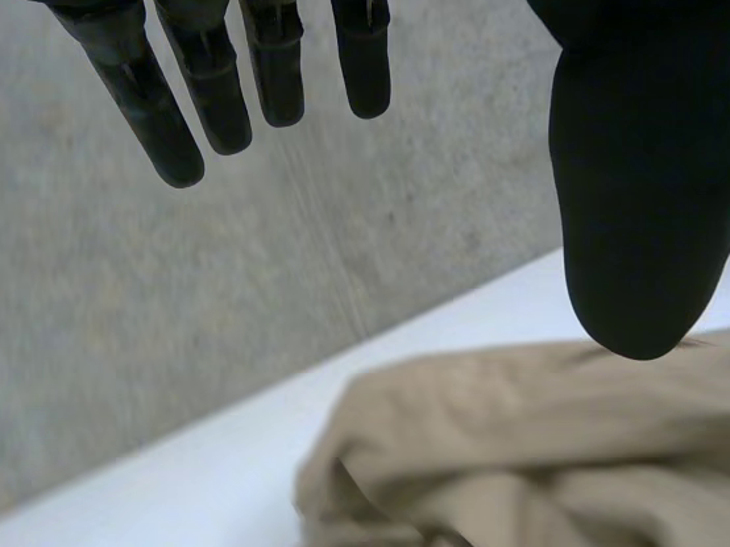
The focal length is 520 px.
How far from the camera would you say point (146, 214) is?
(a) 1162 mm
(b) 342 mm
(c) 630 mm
c
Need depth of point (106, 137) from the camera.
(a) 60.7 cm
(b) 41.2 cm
a
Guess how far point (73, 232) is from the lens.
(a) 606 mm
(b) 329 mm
a
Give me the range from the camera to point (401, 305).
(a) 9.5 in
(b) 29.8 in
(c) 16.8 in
b
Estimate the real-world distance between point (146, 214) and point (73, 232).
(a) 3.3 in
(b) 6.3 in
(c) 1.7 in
a
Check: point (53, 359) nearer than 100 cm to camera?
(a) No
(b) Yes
b
